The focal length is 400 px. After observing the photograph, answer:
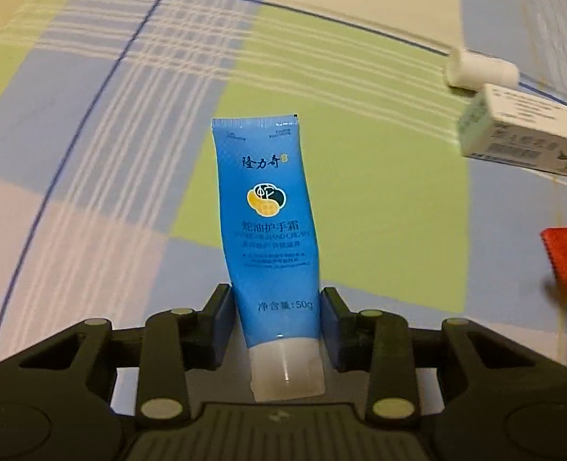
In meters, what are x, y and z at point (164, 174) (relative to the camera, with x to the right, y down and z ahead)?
(-0.059, -0.027, 0.188)

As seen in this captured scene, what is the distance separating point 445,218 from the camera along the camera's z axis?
0.19 m

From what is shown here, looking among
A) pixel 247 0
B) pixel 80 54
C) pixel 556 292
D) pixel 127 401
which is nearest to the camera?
pixel 127 401

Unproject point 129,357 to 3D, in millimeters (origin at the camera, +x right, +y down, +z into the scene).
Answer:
(-40, 33, 94)

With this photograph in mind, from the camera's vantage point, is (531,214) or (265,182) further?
(531,214)

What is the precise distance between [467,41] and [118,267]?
268 mm

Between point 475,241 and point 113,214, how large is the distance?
184 millimetres

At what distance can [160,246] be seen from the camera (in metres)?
0.18

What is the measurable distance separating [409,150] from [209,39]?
0.14 meters

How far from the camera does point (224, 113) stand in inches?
7.98

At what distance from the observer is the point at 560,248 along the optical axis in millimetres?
185

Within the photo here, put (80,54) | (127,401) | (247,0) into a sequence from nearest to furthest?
(127,401), (80,54), (247,0)

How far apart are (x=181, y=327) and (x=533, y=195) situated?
8.26 inches

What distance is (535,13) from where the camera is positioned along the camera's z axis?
26.5 cm

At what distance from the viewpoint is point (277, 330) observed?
0.471 feet

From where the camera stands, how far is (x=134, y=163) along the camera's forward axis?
0.19 m

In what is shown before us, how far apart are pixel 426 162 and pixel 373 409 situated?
169 mm

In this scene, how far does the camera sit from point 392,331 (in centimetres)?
9.3

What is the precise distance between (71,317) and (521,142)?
24.7 cm

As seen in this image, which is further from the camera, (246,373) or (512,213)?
(512,213)

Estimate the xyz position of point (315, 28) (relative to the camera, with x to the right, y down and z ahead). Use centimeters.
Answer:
(2.1, -12.8, 22.9)

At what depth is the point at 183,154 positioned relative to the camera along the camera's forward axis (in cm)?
19.3

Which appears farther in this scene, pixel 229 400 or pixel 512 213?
pixel 512 213
